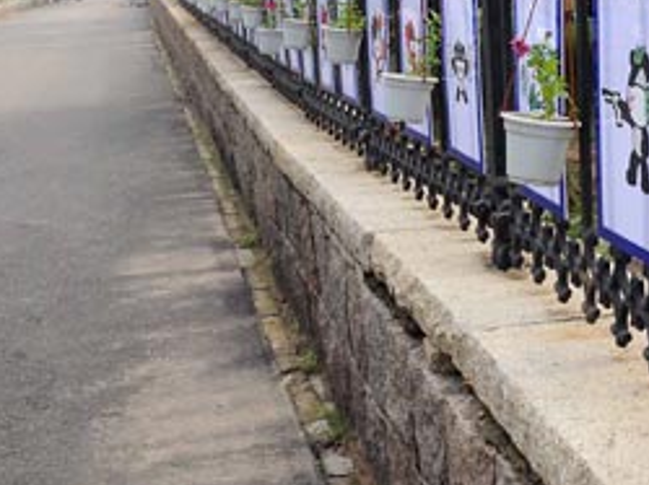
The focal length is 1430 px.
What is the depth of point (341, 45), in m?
6.19
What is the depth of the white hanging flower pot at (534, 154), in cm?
350.4
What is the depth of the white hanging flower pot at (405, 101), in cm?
497.3
